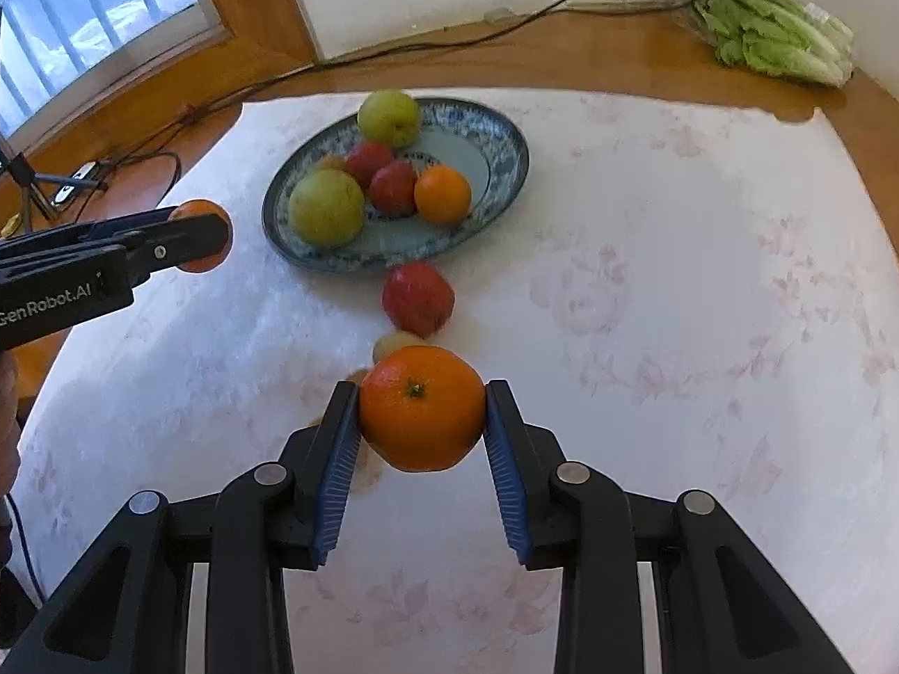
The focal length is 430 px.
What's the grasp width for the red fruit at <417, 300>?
approximately 34 mm
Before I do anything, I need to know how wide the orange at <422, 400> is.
approximately 33 mm
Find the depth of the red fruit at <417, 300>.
approximately 190 mm
